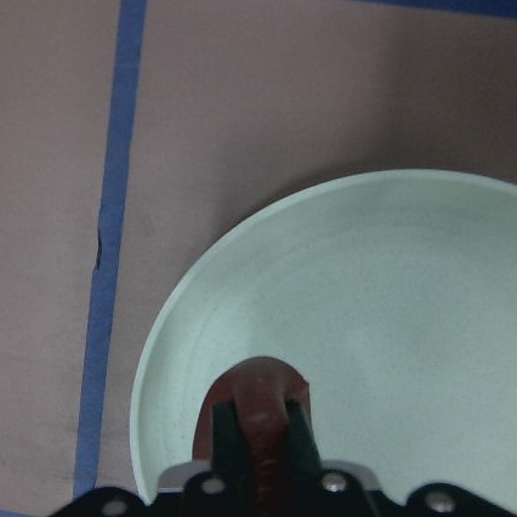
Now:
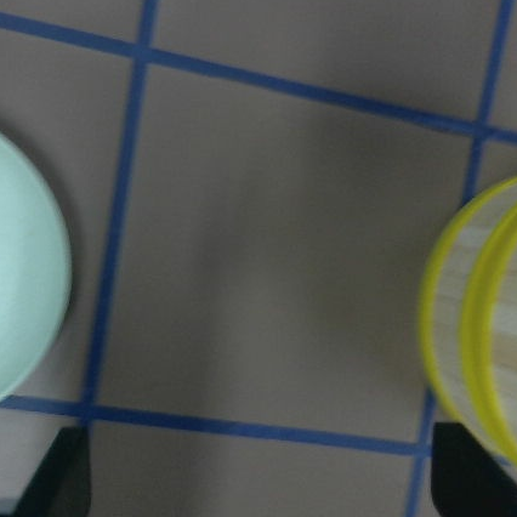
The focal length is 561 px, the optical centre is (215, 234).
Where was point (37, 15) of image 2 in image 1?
out of view
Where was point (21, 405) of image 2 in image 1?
out of view
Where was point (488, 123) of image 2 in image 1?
out of view
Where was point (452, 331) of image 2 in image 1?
out of view
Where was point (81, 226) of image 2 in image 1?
out of view
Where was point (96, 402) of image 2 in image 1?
out of view
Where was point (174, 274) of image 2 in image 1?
out of view
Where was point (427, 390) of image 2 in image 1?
out of view
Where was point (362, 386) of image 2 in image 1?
out of view
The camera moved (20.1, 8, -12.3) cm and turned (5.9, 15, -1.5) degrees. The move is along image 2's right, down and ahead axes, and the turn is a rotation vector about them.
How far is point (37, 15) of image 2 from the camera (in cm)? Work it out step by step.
Match in image 1: out of view, so can't triangulate
Estimated depth ≈ 35.5 cm
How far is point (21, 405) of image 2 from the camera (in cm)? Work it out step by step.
Match in image 1: out of view, so can't triangulate
Estimated depth ≈ 36.8 cm
